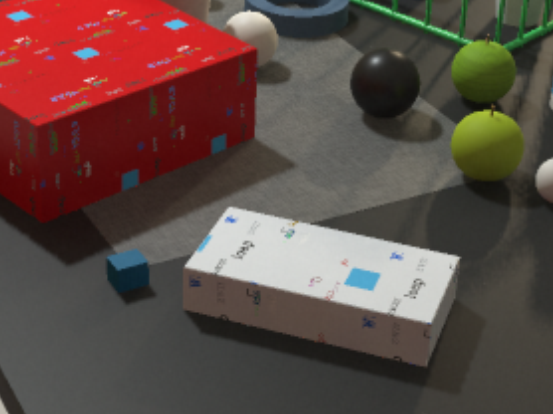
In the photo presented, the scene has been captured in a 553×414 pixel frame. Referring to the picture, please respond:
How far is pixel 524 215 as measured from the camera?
1.154 metres

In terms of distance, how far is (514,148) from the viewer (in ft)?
3.838

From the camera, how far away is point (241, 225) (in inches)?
41.29

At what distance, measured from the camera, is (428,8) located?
1458 mm

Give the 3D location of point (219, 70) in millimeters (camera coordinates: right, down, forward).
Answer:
(-49, -119, 1184)

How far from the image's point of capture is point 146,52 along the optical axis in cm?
118.8

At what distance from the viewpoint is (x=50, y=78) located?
44.77 inches

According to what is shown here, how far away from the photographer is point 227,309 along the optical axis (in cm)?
100.3

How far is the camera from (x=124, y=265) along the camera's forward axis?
102.8 centimetres

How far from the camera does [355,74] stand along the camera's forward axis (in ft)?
4.172

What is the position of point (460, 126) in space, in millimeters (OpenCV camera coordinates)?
(161, -71, 1185)
